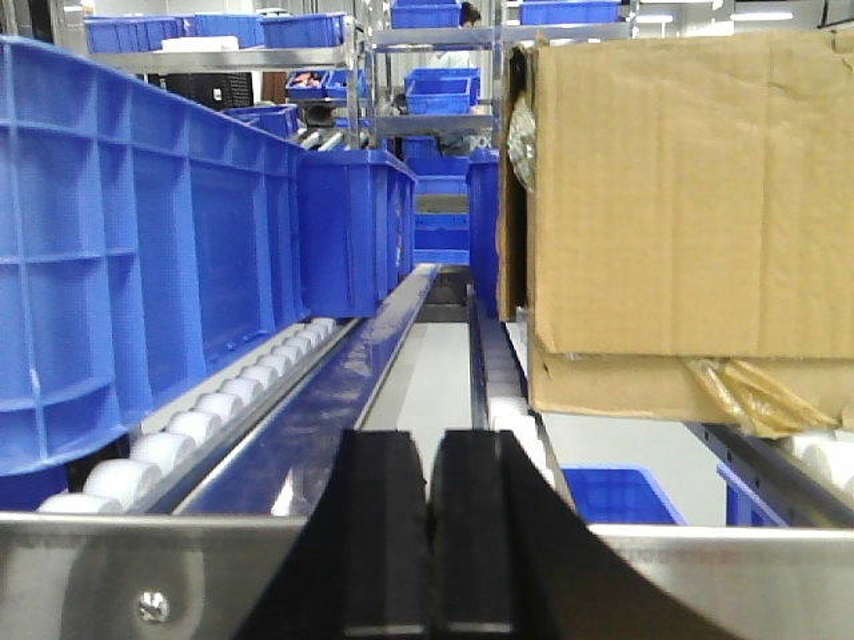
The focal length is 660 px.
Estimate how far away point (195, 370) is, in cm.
38.3
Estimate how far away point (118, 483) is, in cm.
27.6
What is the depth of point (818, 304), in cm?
33.1
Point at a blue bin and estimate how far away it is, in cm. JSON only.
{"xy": [135, 240], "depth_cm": 31.4}
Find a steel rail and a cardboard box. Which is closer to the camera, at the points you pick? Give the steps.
Steel rail: at (120, 566), depth ≈ 21.2 cm
Cardboard box: at (681, 212), depth ≈ 33.5 cm
Compare the depths: 21.2 < 33.5
Closer: steel rail
